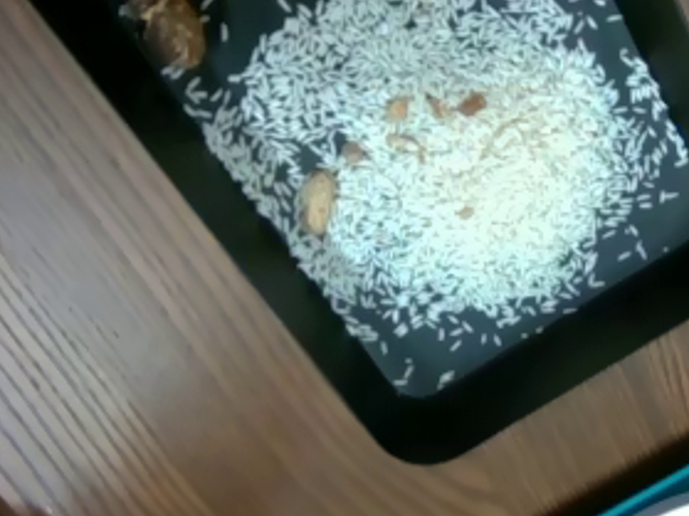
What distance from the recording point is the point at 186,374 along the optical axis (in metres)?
0.36

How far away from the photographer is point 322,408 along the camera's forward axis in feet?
1.22

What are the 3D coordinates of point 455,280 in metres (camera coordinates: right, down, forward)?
(0.049, 0.010, 0.348)

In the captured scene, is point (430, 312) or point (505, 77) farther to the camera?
point (430, 312)

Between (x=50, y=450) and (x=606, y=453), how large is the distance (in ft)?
0.84

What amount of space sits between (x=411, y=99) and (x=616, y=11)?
0.292ft

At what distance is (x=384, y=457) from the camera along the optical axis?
381 millimetres

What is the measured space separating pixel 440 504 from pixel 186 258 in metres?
0.17

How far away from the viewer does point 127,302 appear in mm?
353

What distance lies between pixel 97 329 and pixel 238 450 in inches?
3.22

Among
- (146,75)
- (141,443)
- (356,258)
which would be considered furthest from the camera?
(141,443)

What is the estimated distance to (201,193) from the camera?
0.33m

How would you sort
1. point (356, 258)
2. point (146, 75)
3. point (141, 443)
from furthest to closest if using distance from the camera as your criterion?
point (141, 443), point (356, 258), point (146, 75)

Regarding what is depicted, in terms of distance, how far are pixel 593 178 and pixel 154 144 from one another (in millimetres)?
177

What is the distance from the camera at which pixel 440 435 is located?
0.36m

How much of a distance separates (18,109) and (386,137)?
0.14 meters

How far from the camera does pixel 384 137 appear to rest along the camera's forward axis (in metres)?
0.33

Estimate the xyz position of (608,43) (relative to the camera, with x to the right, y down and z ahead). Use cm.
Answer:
(10.6, -8.7, 31.4)

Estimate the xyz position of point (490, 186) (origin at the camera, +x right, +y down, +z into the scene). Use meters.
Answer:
(0.062, -0.030, 0.333)

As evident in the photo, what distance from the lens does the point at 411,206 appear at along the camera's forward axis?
0.34m

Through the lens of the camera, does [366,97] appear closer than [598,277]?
Yes

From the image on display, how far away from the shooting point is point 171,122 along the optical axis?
0.32 meters

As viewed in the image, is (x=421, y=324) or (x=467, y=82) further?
(x=421, y=324)
